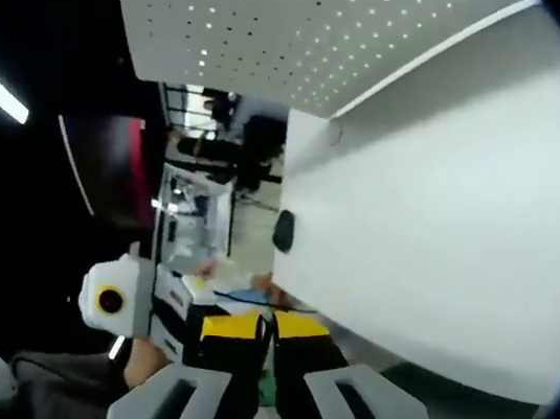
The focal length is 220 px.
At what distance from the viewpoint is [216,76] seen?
0.29 metres

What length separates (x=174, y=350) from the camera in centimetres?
14.3

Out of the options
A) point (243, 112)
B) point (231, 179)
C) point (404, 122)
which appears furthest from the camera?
point (243, 112)

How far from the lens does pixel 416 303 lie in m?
0.19

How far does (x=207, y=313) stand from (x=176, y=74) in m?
0.34

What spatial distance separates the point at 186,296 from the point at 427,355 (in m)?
0.24

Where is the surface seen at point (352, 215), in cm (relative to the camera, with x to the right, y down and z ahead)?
(11.0, 1.0, 32.5)

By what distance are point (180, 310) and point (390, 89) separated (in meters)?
0.36

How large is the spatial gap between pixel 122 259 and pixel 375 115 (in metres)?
0.36

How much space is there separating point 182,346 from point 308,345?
0.12 m

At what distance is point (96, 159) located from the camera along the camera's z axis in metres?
0.56

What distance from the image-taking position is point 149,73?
0.862 feet

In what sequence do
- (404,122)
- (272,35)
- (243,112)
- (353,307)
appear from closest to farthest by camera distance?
(272,35) → (404,122) → (353,307) → (243,112)

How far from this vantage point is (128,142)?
0.55m

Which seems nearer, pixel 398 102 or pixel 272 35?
pixel 272 35

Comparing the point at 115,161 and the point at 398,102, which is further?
the point at 115,161

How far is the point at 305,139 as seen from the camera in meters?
0.51

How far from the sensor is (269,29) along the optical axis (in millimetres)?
197

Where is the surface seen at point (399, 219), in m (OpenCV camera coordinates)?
(0.143, 0.012, 0.239)

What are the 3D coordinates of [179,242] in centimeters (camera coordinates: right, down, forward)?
(-246.6, 83.2, 503.4)

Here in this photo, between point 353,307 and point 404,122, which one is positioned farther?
point 353,307

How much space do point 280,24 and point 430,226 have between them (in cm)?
27.7

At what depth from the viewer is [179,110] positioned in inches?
178.96
